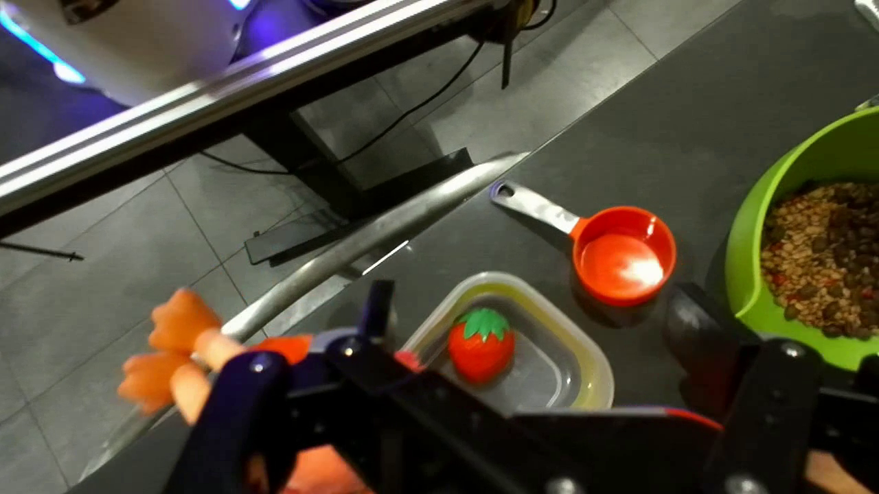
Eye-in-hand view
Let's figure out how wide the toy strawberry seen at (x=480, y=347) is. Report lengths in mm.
Approximately 44 mm
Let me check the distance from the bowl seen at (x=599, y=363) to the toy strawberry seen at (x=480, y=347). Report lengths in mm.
Approximately 71 mm
